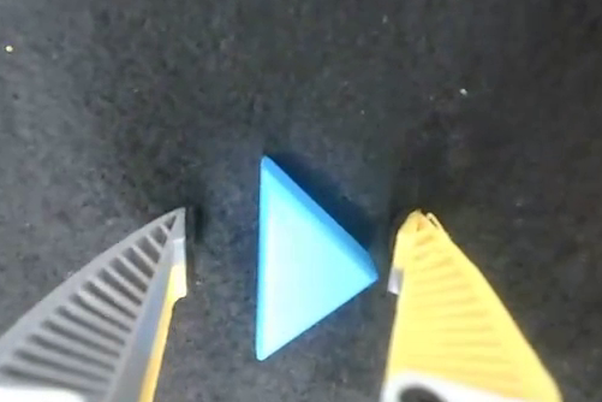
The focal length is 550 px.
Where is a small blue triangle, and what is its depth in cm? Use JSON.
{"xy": [307, 262], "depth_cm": 11.0}
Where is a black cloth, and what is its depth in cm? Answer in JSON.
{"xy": [31, 3], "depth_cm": 9.1}
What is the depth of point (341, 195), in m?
0.108
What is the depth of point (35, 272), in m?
0.116
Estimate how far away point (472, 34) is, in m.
0.094
